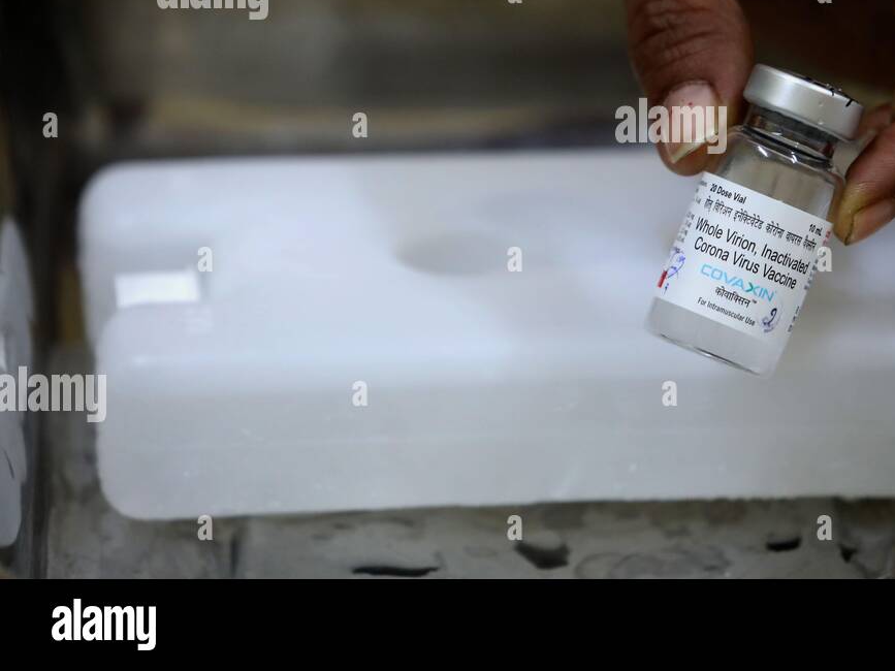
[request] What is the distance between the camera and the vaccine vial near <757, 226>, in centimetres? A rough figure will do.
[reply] About 34 centimetres.
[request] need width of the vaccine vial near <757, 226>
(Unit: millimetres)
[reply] About 23 millimetres.
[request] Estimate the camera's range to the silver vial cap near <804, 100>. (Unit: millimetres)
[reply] About 341 millimetres.
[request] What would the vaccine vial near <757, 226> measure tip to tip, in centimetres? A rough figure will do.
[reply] About 5 centimetres.
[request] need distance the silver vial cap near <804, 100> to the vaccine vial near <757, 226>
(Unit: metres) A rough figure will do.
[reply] About 0.02 metres.
